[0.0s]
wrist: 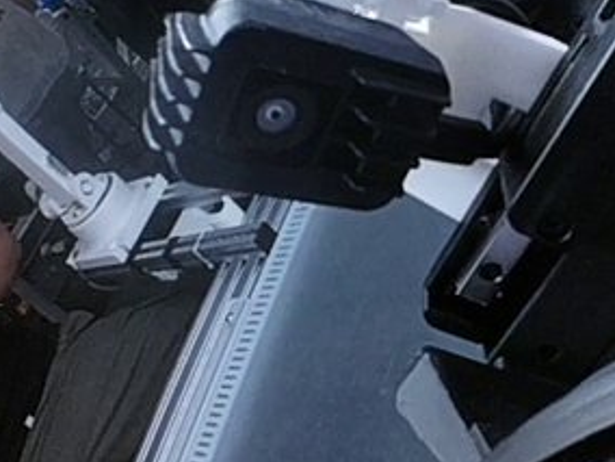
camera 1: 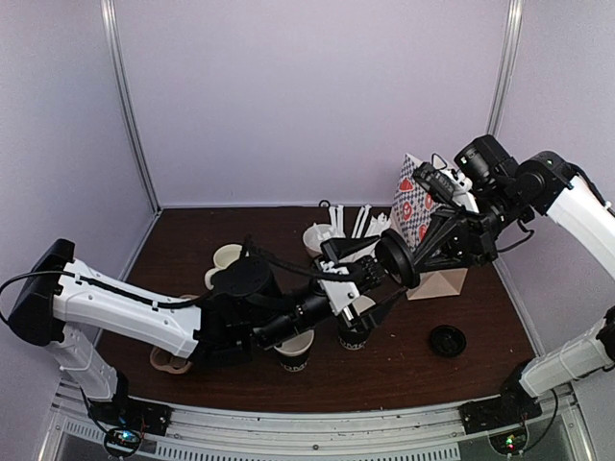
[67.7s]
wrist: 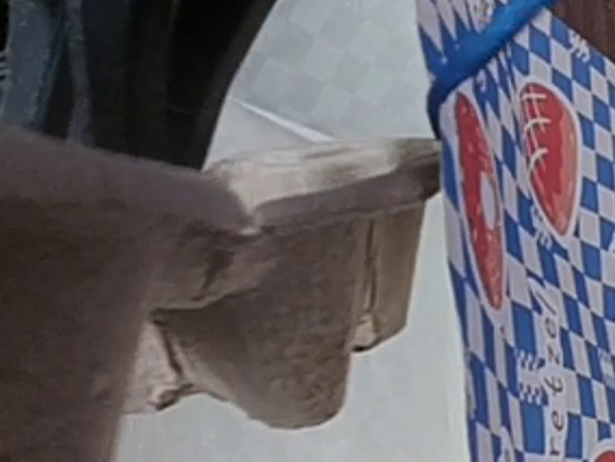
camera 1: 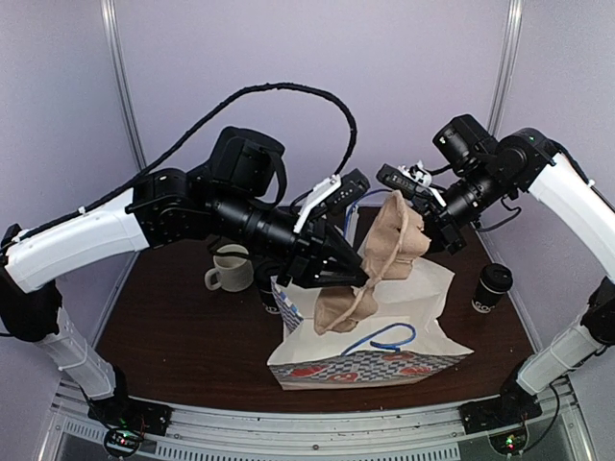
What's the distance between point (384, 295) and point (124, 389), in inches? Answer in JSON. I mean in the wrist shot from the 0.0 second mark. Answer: {"value_in": 15.0}
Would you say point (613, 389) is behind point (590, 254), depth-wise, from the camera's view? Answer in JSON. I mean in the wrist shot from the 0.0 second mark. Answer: {"value": false}
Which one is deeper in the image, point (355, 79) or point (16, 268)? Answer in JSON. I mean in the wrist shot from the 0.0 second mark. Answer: {"value": "point (16, 268)"}
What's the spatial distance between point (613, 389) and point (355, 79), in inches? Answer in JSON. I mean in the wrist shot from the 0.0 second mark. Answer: {"value_in": 3.0}
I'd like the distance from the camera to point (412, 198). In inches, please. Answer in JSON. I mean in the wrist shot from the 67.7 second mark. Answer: {"value_in": 4.7}
